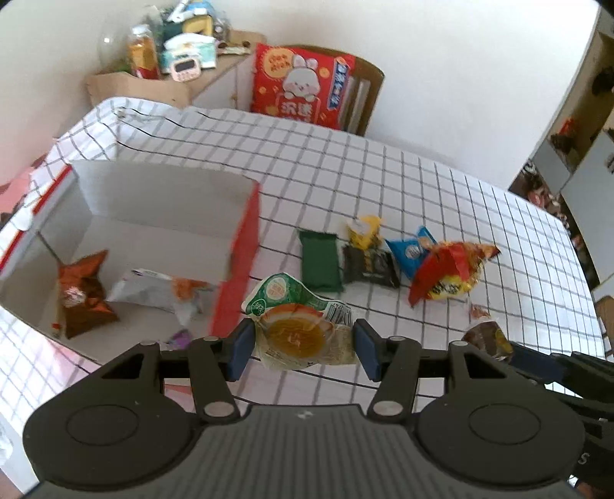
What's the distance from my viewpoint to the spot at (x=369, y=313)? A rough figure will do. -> 33 centimetres
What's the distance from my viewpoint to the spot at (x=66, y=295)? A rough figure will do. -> 23 centimetres
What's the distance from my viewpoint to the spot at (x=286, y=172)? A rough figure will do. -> 46 centimetres
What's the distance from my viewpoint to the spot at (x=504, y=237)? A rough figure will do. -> 44 centimetres
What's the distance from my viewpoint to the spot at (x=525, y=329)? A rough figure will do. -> 34 centimetres
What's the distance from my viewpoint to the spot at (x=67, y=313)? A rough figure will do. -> 23 centimetres
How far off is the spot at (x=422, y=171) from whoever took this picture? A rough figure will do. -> 51 centimetres
